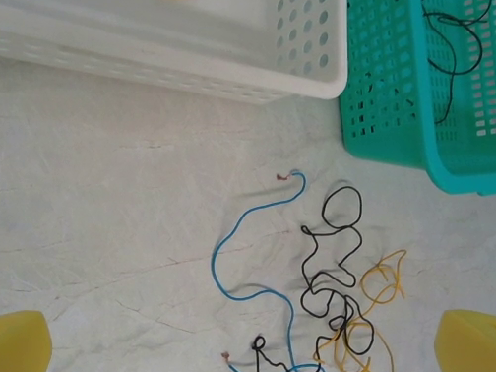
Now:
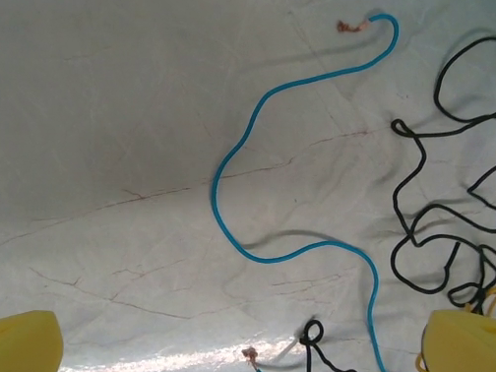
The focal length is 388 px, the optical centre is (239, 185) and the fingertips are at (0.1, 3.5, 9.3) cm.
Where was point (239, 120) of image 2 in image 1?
[229, 224]
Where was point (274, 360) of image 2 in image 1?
[238, 359]
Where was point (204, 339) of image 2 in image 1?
[201, 345]
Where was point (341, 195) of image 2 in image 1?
[276, 265]
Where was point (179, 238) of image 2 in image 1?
[193, 286]
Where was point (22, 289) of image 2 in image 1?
[110, 312]
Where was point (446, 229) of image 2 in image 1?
[327, 285]
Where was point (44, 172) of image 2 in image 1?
[130, 247]
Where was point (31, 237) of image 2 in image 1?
[119, 282]
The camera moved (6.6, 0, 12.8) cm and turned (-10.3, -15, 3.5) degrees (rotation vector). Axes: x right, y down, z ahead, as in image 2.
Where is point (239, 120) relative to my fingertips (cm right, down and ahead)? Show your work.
In image 1: (229, 224)
Lens distortion: small
With the camera's turn undone = (229, 224) rotated by (10.3, 15, -3.5) degrees = (333, 151)
Shift in x = 333 - 239 = 94 px
Pixels from centre = 333 - 239 = 94 px
Depth = (focal length * move right - pixels from centre * move ahead) / shift = (388 * 6.6 - 94 * 12.8) / 94 = (2560.8 - 1203.2) / 94 = 1357.6 / 94 = 14.4 cm
Right of the camera = (x - centre x) * depth / focal length = (239 - 239) * 14.4 / 388 = 0.0 cm
Down from the camera = (y - centre y) * depth / focal length = (120 - 185) * 14.4 / 388 = -2.4 cm
From the fingertips = (right, down, depth) - fingertips = (0.0, -2.4, 14.4) - (0.1, 3.5, 9.3) = (-0.1, -5.9, 5.1) cm
Between the fingers? no
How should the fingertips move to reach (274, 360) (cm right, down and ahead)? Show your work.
In image 1: (238, 359)
Lens distortion: small
With the camera's turn undone = (238, 359) rotated by (10.3, 15, -3.5) degrees = (347, 282)
Shift in y = 282 - 360 = -78 px
Pixels from centre = 282 - 185 = 97 px
Depth = (focal length * move down - pixels from centre * move ahead) / shift = (388 * 0 - 97 * 12.8) / (-78) = (0 - 1241.6) / (-78) = -1241.6 / (-78) = 15.9 cm
Right of the camera = (x - centre x) * depth / focal length = (274 - 239) * 15.9 / 388 = 1.4 cm
Down from the camera = (y - centre y) * depth / focal length = (360 - 185) * 15.9 / 388 = 7.2 cm
From the fingertips = (right, down, depth) - fingertips = (1.4, 7.2, 15.9) - (0.1, 3.5, 9.3) = (1.3, 3.7, 6.6) cm
Between the fingers? no
